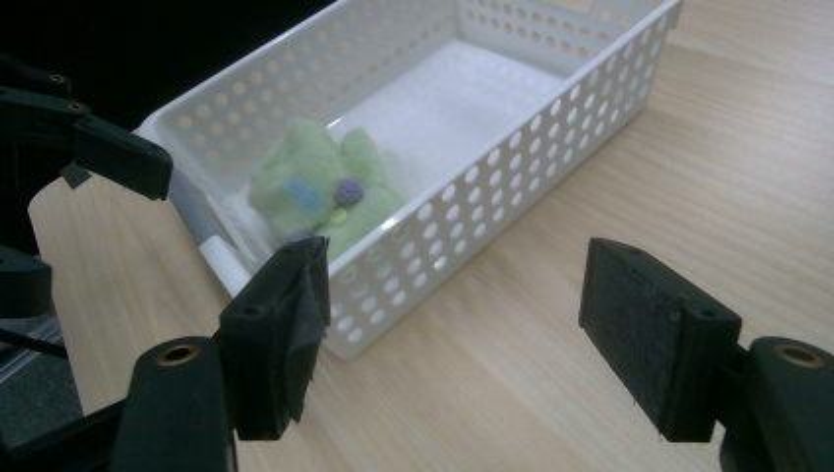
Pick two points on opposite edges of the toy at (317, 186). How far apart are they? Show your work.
True span ≈ 8.4 cm
Endpoints: (270, 224), (373, 142)
Apparent span = sqrt((373 - 270)^2 + (224 - 142)^2) = 132 px
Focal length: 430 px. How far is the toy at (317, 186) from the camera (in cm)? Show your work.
Distance from the camera = focal length * true span / apparent span = 430 * 8.4 / 132 = 27.4 cm
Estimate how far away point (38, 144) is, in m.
0.178
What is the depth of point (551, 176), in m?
0.254
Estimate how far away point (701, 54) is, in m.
0.311
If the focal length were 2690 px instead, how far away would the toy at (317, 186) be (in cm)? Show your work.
Distance from the camera = focal length * true span / apparent span = 2690 * 8.4 / 132 = 171.2 cm
